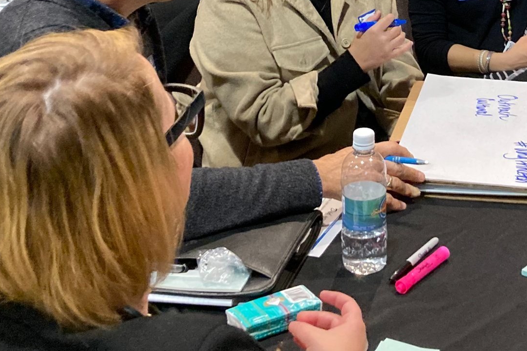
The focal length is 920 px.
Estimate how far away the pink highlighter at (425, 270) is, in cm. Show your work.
Edges: (396, 291), (448, 248)
Real size across the view ≈ 10.1 cm
Apparent size = √((448 − 396)² + (291 − 248)²) = 67 px
Distance = focal length × real size ÷ apparent size = 920 × 10.1 ÷ 67 = 138.7 cm
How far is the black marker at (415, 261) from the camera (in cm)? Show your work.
Edges: (389, 280), (438, 239)
Real size across the view ≈ 9.8 cm
Apparent size = √((438 − 389)² + (280 − 239)²) = 64 px
Distance = focal length × real size ÷ apparent size = 920 × 9.8 ÷ 64 = 140.9 cm
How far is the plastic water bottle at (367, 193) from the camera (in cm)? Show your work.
Edges: (364, 128), (364, 275)
Real size across the view ≈ 22.7 cm
Apparent size = 275 − 128 = 147 px
Distance = focal length × real size ÷ apparent size = 920 × 22.7 ÷ 147 = 142.1 cm
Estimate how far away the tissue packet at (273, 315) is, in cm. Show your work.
Edges: (232, 326), (319, 298)
Real size across the view ≈ 12.5 cm
Apparent size = √((319 − 232)² + (326 − 298)²) = 91 px
Distance = focal length × real size ÷ apparent size = 920 × 12.5 ÷ 91 = 126.4 cm
